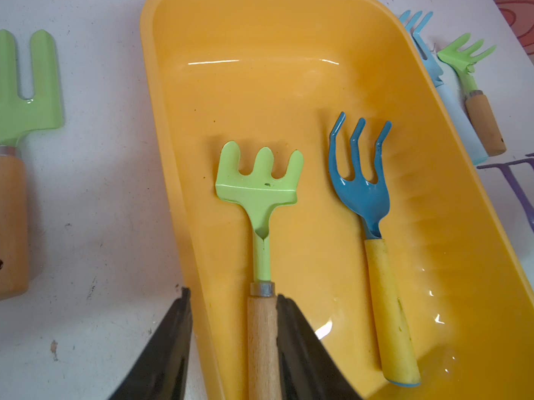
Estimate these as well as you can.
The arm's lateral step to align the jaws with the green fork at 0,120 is 163 millimeters to the left.
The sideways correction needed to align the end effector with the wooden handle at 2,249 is 129 millimeters to the left.
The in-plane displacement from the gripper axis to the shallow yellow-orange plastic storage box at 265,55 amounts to 35 millimeters to the right and 67 millimeters up.
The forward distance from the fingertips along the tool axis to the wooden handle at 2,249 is 46 millimeters.
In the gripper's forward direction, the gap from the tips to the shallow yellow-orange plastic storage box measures 224 millimeters.
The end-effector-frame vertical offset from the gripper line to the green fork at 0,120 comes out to 36 millimeters up.
